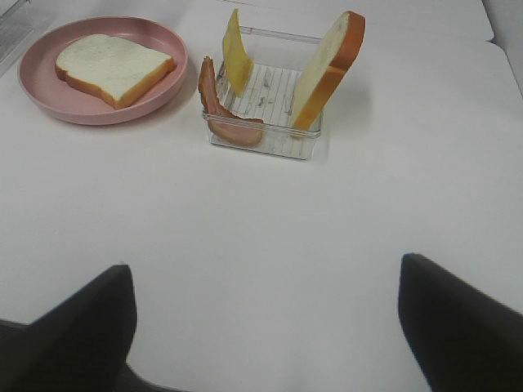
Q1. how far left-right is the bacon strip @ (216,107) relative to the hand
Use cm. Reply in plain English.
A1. Seen from the wrist camera, the bacon strip @ (216,107) is offset from the fingertips by 4.3 cm left.

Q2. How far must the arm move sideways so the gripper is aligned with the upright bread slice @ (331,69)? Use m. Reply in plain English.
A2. Seen from the wrist camera, the upright bread slice @ (331,69) is offset from the fingertips by 0.079 m right.

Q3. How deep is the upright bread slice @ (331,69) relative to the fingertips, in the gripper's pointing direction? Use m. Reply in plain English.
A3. To be level with the upright bread slice @ (331,69), the gripper must still advance 0.332 m.

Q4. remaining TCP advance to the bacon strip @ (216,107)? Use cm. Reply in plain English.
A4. The approach-axis offset between the TCP and the bacon strip @ (216,107) is 36.3 cm.

